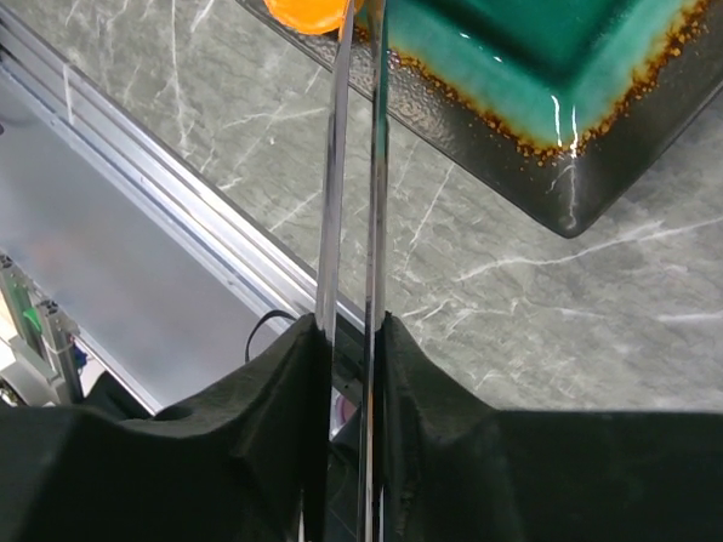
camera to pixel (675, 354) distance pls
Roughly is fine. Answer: 23 centimeters
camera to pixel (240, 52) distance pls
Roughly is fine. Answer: 28 centimeters
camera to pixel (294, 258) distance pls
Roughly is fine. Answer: 36 centimeters
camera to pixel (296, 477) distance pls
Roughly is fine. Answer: 11 centimeters
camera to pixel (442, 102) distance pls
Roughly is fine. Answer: 21 centimeters
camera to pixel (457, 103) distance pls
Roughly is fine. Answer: 21 centimeters
